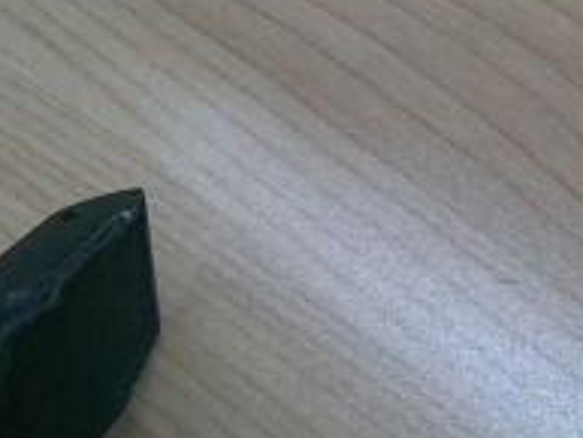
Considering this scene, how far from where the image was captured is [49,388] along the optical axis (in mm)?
69

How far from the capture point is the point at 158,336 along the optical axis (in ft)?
0.339

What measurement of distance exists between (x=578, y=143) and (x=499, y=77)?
1.9 centimetres

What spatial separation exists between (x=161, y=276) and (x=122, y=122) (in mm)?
31

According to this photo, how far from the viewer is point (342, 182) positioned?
111 millimetres

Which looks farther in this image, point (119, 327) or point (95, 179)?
point (95, 179)

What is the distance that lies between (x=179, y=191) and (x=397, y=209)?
0.120 ft

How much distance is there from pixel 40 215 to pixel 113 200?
3.6cm

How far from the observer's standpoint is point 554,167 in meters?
0.106

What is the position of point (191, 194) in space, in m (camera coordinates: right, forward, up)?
(-0.016, 0.114, 0.004)

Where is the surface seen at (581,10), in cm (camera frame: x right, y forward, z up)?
(5.6, 11.9, 4.1)

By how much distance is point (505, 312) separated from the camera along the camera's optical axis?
0.321ft

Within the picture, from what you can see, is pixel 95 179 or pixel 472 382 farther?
pixel 95 179

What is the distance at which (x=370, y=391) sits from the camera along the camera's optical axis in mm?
96

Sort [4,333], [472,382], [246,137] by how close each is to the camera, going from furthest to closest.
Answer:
[246,137]
[472,382]
[4,333]

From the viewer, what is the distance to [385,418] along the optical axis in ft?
0.310

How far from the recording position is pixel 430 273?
0.335 ft

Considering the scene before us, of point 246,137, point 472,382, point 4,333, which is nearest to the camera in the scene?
point 4,333

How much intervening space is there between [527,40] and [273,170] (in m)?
0.054

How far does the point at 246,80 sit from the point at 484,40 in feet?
0.149

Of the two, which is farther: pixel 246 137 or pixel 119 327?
pixel 246 137

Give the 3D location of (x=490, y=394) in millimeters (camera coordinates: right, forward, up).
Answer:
(29, 93, -25)

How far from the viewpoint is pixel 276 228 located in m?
0.109
